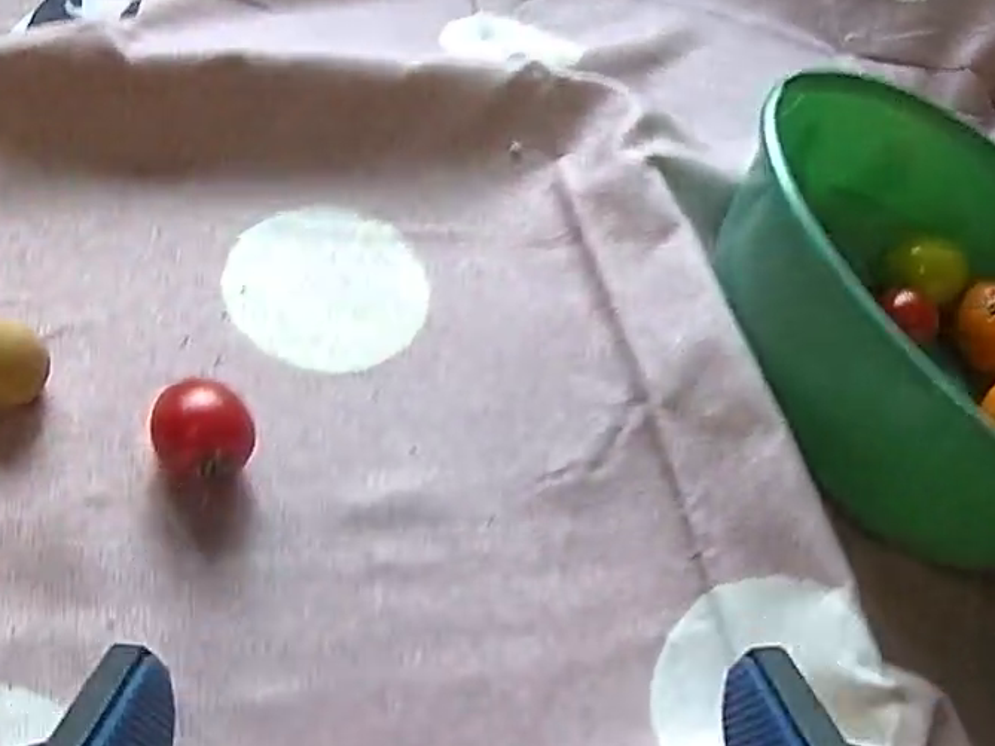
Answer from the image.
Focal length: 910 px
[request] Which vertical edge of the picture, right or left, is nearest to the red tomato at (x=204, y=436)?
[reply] left
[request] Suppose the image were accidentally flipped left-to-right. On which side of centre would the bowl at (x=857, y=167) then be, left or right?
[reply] left
